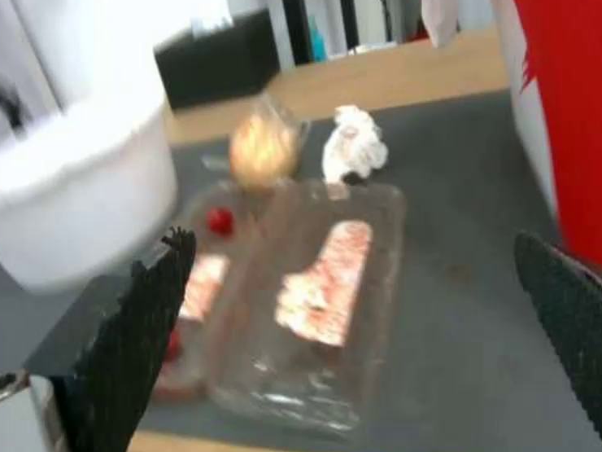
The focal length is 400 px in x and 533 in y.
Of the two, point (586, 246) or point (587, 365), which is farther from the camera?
point (586, 246)

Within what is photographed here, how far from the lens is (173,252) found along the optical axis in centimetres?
11.4

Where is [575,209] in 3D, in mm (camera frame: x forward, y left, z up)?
(201, -147, 7)

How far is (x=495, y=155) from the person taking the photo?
1.281ft

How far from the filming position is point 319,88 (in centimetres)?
70.0

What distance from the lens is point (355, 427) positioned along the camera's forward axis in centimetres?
23.6

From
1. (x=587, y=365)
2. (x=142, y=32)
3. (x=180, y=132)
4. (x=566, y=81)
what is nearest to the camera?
(x=587, y=365)

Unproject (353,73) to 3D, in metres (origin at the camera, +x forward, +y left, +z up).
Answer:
(0.706, -0.094, 0.204)

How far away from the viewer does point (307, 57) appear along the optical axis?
1.025 meters

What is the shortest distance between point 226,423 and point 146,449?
0.054 m

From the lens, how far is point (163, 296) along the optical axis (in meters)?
0.107

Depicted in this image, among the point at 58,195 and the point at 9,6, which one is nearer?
the point at 58,195

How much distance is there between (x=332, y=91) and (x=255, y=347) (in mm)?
453

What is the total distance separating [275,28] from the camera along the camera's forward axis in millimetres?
1003

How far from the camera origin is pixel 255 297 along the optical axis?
33.6 centimetres

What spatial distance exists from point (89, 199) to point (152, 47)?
61.3cm

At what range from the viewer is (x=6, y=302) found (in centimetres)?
43.2

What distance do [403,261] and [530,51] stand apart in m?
0.157

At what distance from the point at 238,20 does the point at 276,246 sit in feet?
1.766

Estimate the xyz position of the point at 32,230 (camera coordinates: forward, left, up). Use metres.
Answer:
(0.398, 0.259, -0.003)

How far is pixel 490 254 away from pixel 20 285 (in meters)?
0.478

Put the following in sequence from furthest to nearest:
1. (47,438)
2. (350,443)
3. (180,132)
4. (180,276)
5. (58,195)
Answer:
(180,132) → (58,195) → (350,443) → (180,276) → (47,438)

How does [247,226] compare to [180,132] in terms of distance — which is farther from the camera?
[180,132]
